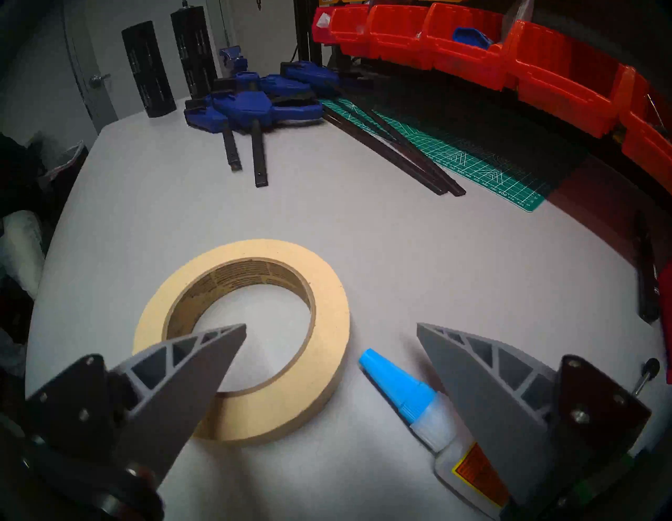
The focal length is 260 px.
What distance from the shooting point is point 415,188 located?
0.244 metres

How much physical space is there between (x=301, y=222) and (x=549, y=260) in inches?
7.88

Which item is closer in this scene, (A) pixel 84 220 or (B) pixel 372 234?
(B) pixel 372 234

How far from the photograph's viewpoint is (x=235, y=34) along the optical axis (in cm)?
156.0

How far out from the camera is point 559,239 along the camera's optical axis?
19.0cm

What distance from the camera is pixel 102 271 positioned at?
18.8 cm

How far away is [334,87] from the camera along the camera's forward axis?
0.426m

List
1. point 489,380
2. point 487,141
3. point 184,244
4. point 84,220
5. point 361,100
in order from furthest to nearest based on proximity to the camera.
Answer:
point 361,100
point 487,141
point 84,220
point 184,244
point 489,380

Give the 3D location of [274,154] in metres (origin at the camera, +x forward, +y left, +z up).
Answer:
(0.307, 0.069, 0.127)

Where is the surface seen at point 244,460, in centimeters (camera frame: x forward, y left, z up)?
(10.4, 4.0, -9.3)

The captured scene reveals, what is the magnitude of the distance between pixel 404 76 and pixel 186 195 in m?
0.593

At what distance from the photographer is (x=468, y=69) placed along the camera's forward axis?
0.220 meters

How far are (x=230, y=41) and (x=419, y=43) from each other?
2.091m

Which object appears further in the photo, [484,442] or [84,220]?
[84,220]

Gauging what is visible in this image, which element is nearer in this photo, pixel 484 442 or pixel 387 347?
pixel 484 442

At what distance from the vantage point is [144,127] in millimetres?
445

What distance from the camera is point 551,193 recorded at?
23.5 cm

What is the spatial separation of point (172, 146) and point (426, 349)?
0.429 metres

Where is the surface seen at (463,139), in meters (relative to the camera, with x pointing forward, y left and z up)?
(0.319, -0.176, 0.159)

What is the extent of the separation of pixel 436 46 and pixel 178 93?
213.6cm

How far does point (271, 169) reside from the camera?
28.1 centimetres

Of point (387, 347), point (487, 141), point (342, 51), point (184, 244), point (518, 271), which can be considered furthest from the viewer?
point (342, 51)

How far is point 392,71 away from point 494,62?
0.514 m
